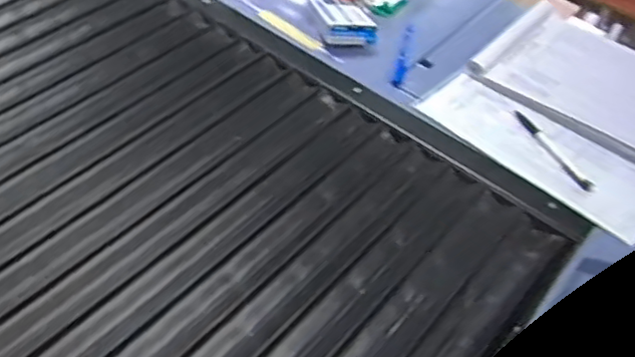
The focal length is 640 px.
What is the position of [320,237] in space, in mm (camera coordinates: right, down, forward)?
(3, 63, 690)

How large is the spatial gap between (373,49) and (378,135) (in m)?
0.145

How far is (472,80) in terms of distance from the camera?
2.806ft

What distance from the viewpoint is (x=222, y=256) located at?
26.12 inches

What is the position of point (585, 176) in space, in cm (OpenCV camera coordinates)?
(31.3, -0.2, 75.1)

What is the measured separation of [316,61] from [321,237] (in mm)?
283

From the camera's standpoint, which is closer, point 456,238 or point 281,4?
point 456,238

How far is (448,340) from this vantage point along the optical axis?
628 millimetres

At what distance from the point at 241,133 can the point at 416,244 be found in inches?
9.92

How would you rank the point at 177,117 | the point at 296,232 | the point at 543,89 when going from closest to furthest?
1. the point at 296,232
2. the point at 177,117
3. the point at 543,89

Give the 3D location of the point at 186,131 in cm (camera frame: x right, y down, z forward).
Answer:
(-15.5, -5.5, 75.6)

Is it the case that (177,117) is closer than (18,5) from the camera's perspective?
Yes

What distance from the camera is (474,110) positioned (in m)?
0.817

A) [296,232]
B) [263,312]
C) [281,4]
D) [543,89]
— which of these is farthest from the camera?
[281,4]

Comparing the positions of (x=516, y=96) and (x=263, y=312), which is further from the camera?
(x=516, y=96)

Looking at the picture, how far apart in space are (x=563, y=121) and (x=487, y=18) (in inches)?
7.90

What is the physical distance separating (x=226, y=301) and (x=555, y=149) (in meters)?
0.439

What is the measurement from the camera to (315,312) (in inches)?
24.58

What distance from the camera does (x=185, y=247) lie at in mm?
673

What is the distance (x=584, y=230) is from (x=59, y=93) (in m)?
0.650

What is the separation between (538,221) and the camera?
2.352ft

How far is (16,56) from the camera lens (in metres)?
0.846

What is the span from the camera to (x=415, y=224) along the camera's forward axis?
2.297ft
